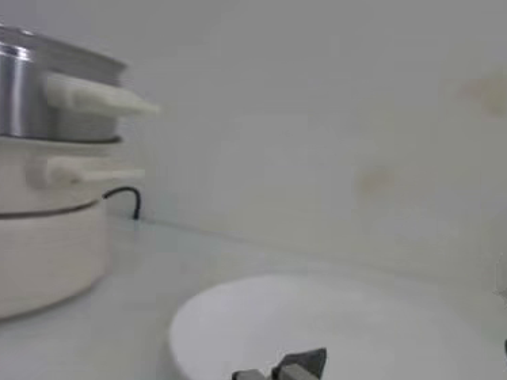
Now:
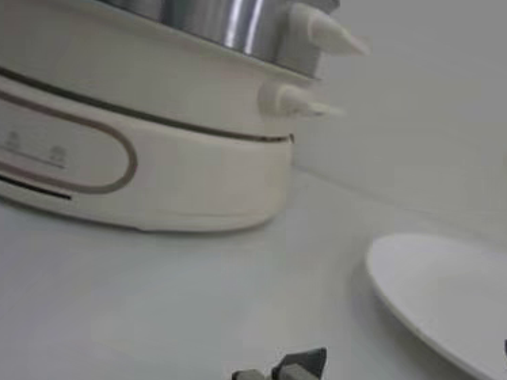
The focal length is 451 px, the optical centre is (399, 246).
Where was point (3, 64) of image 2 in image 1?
out of view
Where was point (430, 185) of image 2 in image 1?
[288, 220]
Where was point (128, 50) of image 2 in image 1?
out of view
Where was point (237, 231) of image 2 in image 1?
[41, 310]
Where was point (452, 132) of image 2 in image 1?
[300, 166]
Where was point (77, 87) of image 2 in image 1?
out of view
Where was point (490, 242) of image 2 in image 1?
[356, 266]
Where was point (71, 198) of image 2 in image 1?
out of view
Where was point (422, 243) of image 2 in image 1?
[257, 287]
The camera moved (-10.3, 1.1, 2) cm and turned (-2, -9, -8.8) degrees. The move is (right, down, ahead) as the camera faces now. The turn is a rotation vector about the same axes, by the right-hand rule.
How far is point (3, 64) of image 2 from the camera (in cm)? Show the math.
In image 1: out of view, so can't triangulate
Estimated depth ≈ 28.5 cm
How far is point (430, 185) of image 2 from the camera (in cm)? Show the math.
In image 1: (288, 220)
Lens distortion: small
Without the rotation = (288, 220) rotated by (2, 9, 8.8) degrees = (367, 194)
Disparity in x = 367 - 430 = -63 px
Pixels from centre = 367 - 399 = -32 px
Depth = (focal length · move right - pixels from centre · move ahead) / disparity = (451 · (-10.3) - (-32) · 2) / (-63) = (-4645.3 - (-64)) / (-63) = -4581.3 / (-63) = 72.7 cm
